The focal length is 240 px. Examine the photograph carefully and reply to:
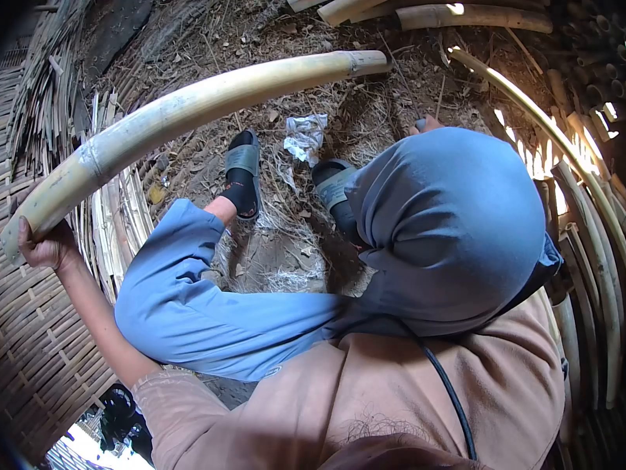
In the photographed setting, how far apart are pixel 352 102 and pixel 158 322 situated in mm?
671

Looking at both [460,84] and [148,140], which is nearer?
[148,140]

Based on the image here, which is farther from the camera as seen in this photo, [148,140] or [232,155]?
[232,155]

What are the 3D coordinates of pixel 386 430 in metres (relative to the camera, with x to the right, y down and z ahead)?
(0.050, 0.137, 0.122)

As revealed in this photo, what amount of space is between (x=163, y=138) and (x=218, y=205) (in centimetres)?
33.9

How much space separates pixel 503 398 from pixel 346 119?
2.206ft

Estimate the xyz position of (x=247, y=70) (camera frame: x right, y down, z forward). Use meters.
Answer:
(-0.103, -0.250, 0.294)

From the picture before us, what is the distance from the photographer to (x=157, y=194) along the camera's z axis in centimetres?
86.3

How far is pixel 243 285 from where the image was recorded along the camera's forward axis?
82.3cm

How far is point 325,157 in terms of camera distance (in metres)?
0.651

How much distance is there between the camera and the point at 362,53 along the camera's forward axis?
443 mm

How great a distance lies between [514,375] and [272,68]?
496mm

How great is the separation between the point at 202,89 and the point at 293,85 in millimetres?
164

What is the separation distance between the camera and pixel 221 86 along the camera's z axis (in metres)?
0.273

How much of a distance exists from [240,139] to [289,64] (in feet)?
1.303

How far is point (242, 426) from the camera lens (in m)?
0.196

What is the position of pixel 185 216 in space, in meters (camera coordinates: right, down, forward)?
(-0.267, -0.039, 0.453)

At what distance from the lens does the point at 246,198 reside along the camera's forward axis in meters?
0.674

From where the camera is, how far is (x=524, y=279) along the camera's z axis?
112 millimetres

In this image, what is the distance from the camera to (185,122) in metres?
0.253
